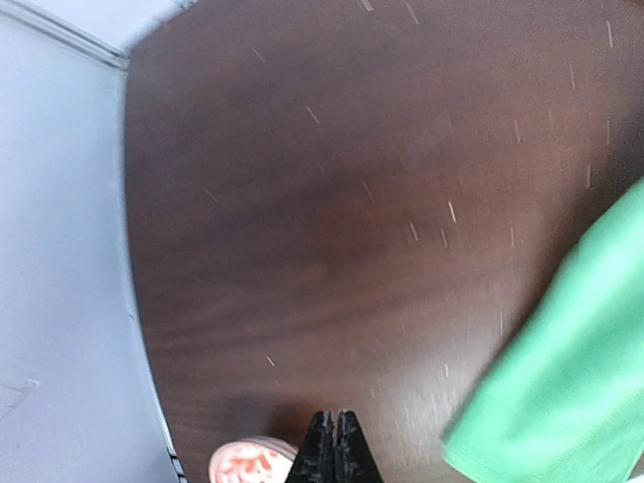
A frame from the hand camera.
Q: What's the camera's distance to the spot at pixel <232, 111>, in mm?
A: 336
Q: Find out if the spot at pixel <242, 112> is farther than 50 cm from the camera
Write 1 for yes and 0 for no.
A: 0
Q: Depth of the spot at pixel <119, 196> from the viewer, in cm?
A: 44.3
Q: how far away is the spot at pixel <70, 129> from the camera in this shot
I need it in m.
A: 0.377
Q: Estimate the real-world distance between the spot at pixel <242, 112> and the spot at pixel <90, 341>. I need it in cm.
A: 34.0
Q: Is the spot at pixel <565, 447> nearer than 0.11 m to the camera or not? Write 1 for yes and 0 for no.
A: 0
